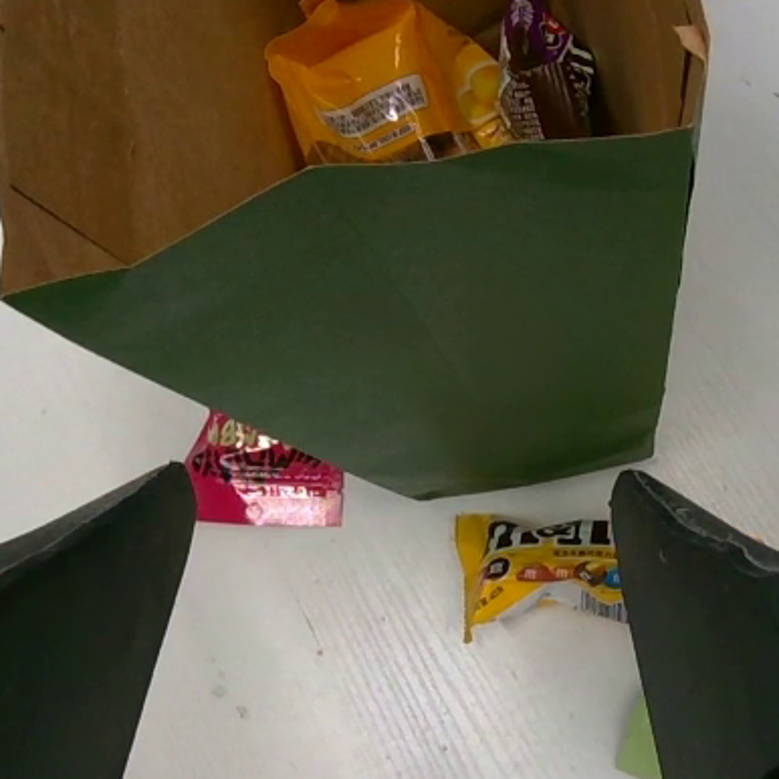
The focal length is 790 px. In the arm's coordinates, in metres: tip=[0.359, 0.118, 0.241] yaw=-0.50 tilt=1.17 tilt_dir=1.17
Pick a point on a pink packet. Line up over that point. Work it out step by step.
Pink packet: at (253, 479)
Going straight down, the gripper lands at: (518, 562)
Gap right in the picture ≈ -0.137 m
Gap up in the picture ≈ 0.045 m
Picture right, in the arm's axes = (cos(yaw), sin(yaw)) = (cos(-0.50), sin(-0.50)) = (0.878, -0.479)
Picture up, in the arm's axes = (-sin(yaw), cos(yaw)) = (0.479, 0.878)
Move = gap right × picture right + gap up × picture up = -0.137 × (0.878, -0.479) + 0.045 × (0.479, 0.878) = (-0.099, 0.105) m
Target = tip + move = (0.359, 0.118) + (-0.099, 0.105) = (0.260, 0.223) m
Distance to move = √((-0.099)² + 0.105²) = 0.144 m
Lined up before the move (within 0.02 m)? 0.144 ≥ 0.02, so no
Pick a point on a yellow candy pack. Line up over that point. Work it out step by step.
Yellow candy pack: at (517, 570)
Going straight down, the gripper lands at: (518, 562)
Gap right in the picture ≈ -0.001 m
Gap up in the picture ≈ -0.003 m
Picture right, in the arm's axes = (cos(yaw), sin(yaw)) = (cos(-0.50), sin(-0.50)) = (0.878, -0.479)
Picture up, in the arm's axes = (-sin(yaw), cos(yaw)) = (0.479, 0.878)
Move = gap right × picture right + gap up × picture up = -0.001 × (0.878, -0.479) + (-0.003) × (0.479, 0.878) = (-0.002, -0.002) m
Target = tip + move = (0.359, 0.118) + (-0.002, -0.002) = (0.357, 0.116) m
Distance to move = √((-0.002)² + (-0.002)²) = 0.003 m
Lined up before the move (within 0.02 m)? 0.003 < 0.02, so yes
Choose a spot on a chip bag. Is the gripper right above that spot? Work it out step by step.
Chip bag: at (382, 85)
Going straight down, the gripper lands at: (518, 562)
Gap right in the picture ≈ -0.040 m
Gap up in the picture ≈ 0.176 m
Picture right, in the arm's axes = (cos(yaw), sin(yaw)) = (cos(-0.50), sin(-0.50)) = (0.878, -0.479)
Picture up, in the arm's axes = (-sin(yaw), cos(yaw)) = (0.479, 0.878)
Move = gap right × picture right + gap up × picture up = -0.040 × (0.878, -0.479) + 0.176 × (0.479, 0.878) = (0.049, 0.174) m
Target = tip + move = (0.359, 0.118) + (0.049, 0.174) = (0.408, 0.292) m
Distance to move = √(0.049² + 0.174²) = 0.181 m
Lined up (within 0.02 m)? 0.181 ≥ 0.02, so no
